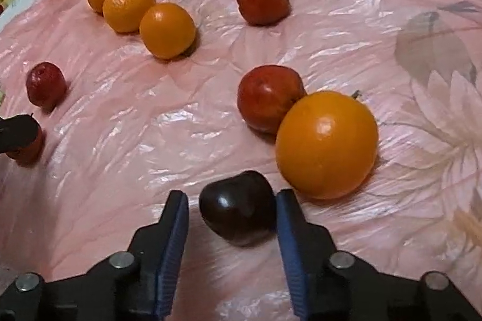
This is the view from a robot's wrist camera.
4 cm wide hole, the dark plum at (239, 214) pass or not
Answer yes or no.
Yes
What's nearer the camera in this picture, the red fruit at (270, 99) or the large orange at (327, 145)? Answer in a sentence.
Of the red fruit at (270, 99) and the large orange at (327, 145), the lower depth value goes to the large orange.
